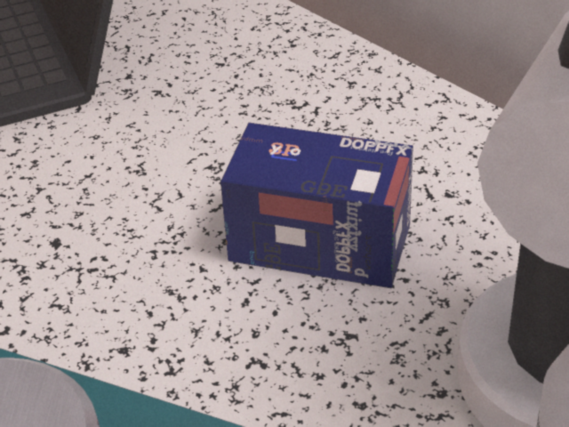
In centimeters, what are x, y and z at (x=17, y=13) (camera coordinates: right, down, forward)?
(-23.6, -17.6, 107.3)

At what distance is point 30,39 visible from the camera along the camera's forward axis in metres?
1.042

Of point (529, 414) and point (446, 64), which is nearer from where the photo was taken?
point (529, 414)

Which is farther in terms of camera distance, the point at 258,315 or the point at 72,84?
the point at 72,84

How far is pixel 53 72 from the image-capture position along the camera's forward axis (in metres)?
1.005

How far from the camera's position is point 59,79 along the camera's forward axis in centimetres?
99.7

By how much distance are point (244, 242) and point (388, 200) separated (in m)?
0.112

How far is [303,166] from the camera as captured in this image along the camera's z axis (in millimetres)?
806

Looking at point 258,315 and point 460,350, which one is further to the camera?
point 258,315

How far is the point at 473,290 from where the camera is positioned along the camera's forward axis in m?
0.820

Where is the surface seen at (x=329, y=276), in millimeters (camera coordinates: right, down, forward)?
(31, 43, 831)

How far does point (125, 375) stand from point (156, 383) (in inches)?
0.83

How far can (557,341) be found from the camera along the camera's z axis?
0.686m

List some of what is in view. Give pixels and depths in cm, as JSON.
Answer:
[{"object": "box", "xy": [317, 204], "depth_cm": 79.0}]

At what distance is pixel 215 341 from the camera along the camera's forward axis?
79.5cm

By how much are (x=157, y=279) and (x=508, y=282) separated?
239 millimetres

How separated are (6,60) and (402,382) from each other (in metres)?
0.464

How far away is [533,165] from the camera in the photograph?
0.593m
